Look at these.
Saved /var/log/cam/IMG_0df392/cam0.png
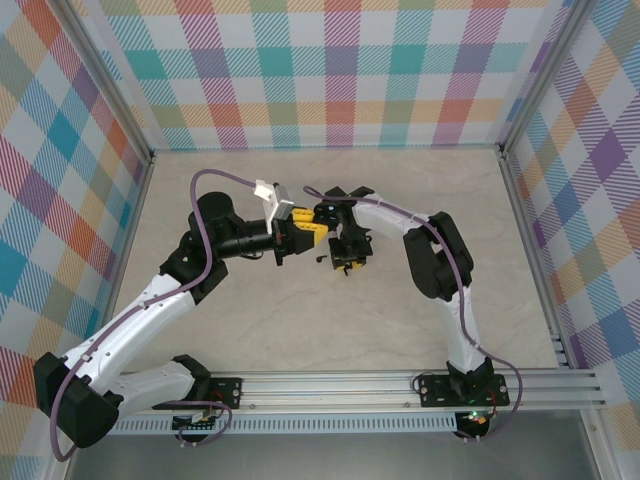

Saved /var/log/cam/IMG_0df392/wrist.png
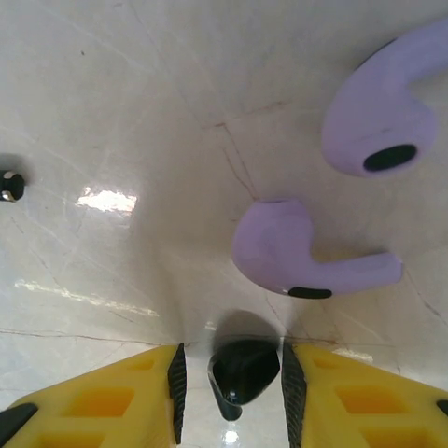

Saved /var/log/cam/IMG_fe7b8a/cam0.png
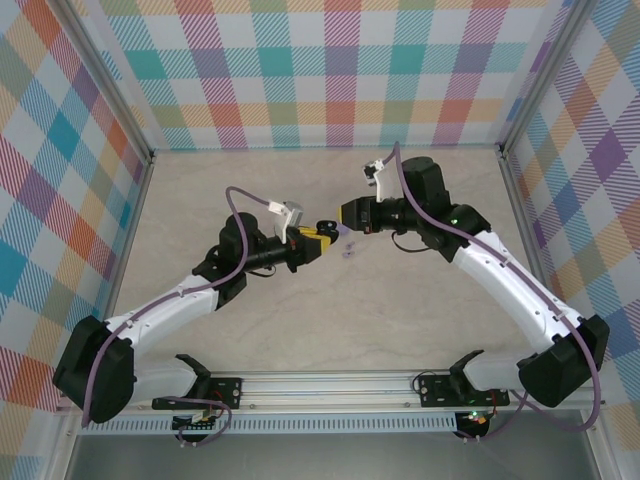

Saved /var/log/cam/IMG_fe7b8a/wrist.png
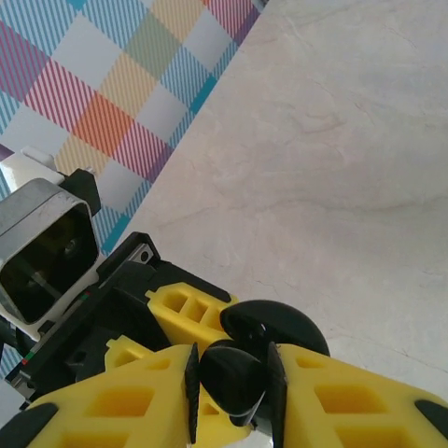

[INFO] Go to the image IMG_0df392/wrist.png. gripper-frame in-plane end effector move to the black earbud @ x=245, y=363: Right: 0.3 cm; up: 0.4 cm.
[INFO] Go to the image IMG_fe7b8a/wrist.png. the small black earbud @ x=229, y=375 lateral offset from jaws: Left: 0.1 cm.
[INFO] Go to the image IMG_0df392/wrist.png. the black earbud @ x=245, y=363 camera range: 8.8 cm.
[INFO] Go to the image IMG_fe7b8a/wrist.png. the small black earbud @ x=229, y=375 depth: 8.4 cm.
